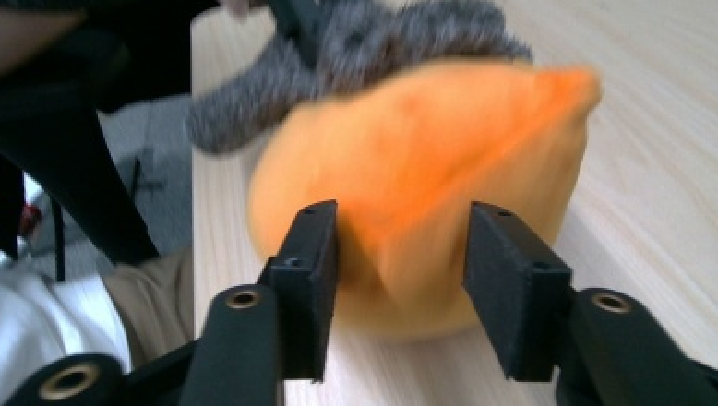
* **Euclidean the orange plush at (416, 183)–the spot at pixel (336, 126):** 0.04 meters
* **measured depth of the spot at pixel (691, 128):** 0.23 meters
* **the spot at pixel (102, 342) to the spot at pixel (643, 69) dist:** 0.42 meters
